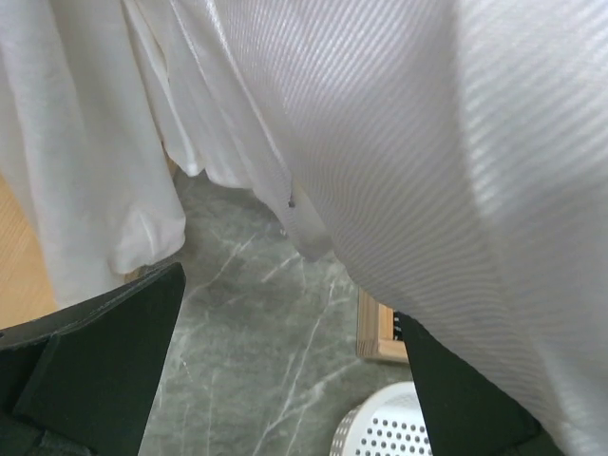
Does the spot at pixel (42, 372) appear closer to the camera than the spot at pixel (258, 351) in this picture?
yes
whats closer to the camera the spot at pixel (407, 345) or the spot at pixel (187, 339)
the spot at pixel (407, 345)
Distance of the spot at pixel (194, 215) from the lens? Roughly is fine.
419 mm
